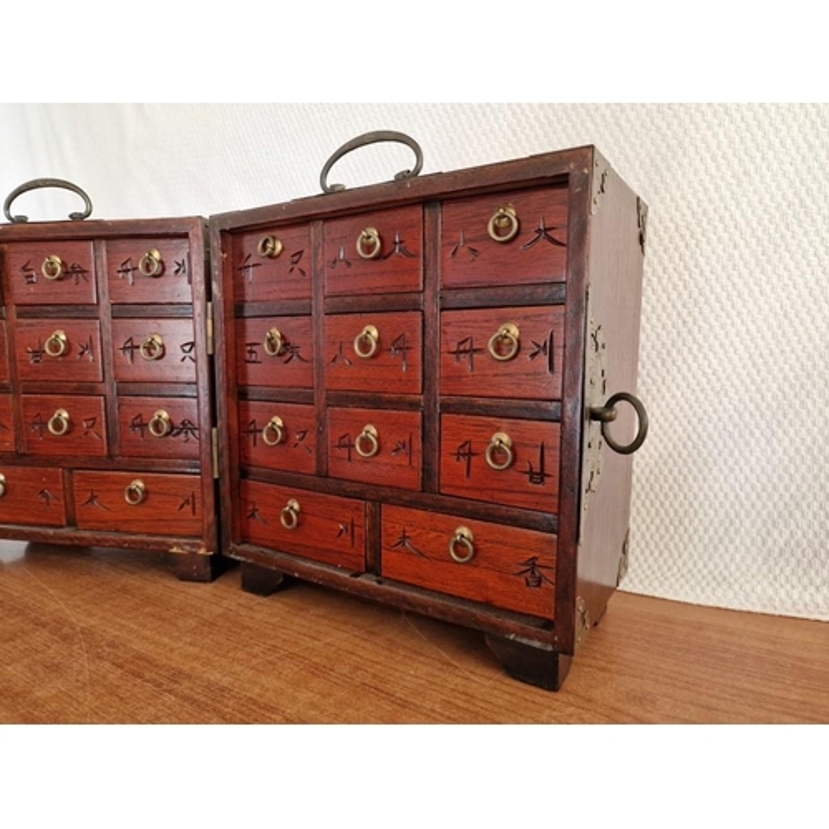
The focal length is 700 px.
Measured point to point, the row of drawers @ column 407, row 544 and the arched metal handle @ column 372, row 141 are 248mm apart.
The real width of the brass ring handle @ column 610, row 416 is roughly 30mm.
The brass ring handle @ column 610, row 416 appears at a camera distance of 366mm.
